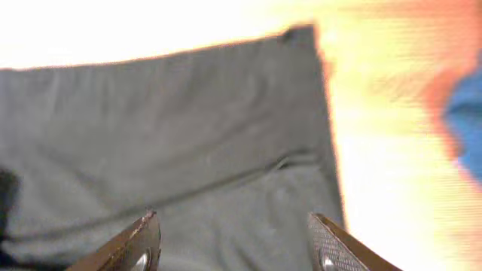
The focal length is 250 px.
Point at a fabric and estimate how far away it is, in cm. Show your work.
Location: (184, 134)
Opposite edges: (16, 189), (331, 144)
Size in the image = sqrt((331 - 16)**2 + (189 - 144)**2) = 318 px
Actual size ~ 31.9 cm
Depth = focal length * actual size / size in the image = 250 * 31.9 / 318 = 25.1 cm
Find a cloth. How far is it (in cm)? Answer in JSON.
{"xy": [464, 106], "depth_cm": 21.6}
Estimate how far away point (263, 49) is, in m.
0.240
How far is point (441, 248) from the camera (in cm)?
20.7
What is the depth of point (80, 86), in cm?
25.5
